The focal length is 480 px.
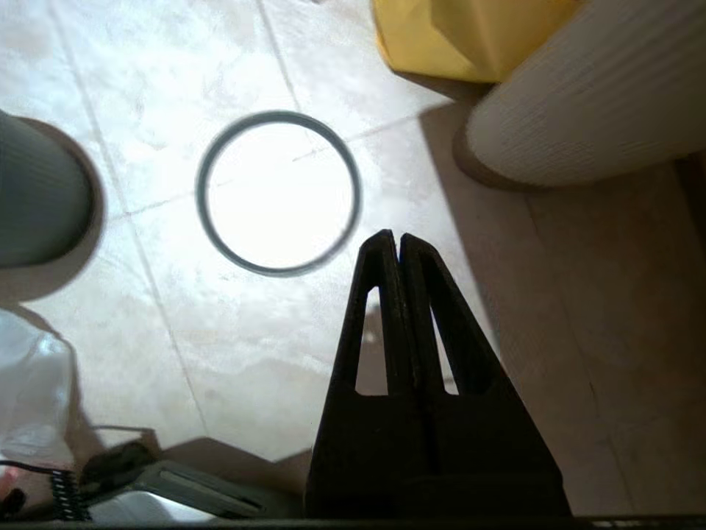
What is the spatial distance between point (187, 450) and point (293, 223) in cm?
38.7

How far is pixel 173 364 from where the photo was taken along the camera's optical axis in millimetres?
729

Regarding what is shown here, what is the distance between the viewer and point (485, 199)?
2.497 feet

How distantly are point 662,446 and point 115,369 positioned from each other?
35.29 inches

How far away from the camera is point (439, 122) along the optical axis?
752 mm

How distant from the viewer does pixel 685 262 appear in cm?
78.7

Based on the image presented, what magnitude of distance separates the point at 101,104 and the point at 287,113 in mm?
279

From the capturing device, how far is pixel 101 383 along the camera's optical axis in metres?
0.723

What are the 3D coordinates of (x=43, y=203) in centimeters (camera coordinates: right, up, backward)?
(-37.9, 7.5, -57.8)

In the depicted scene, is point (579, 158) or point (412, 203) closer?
point (579, 158)

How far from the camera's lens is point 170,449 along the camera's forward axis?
728mm

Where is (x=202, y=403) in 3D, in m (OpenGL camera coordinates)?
(-0.233, -0.213, -0.731)

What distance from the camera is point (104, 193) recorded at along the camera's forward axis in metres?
0.721

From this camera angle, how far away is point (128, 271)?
2.378 ft

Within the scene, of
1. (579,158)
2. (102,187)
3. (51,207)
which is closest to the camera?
(579,158)

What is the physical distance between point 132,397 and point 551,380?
0.666 metres

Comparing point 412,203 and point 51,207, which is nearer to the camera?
point 51,207

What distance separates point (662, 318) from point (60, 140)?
100.7 cm

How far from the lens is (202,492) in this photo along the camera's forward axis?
1.698 ft

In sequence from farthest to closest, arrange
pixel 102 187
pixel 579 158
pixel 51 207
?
pixel 102 187, pixel 51 207, pixel 579 158

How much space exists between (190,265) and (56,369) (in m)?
0.242

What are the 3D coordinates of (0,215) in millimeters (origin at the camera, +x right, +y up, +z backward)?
(-370, 52, -496)

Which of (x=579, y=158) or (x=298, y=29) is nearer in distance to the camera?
(x=579, y=158)
